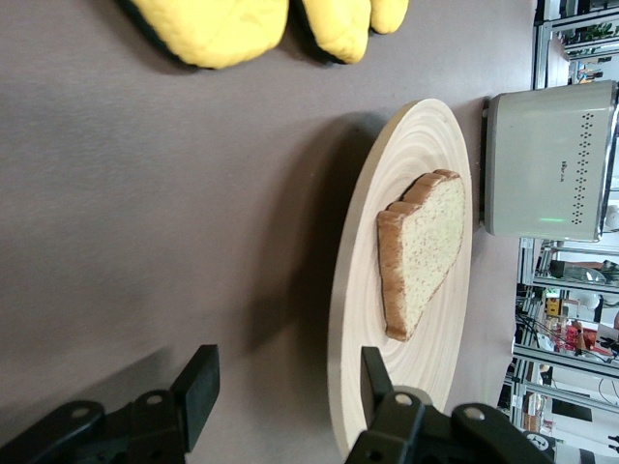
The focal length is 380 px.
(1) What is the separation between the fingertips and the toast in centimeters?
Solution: 15.4
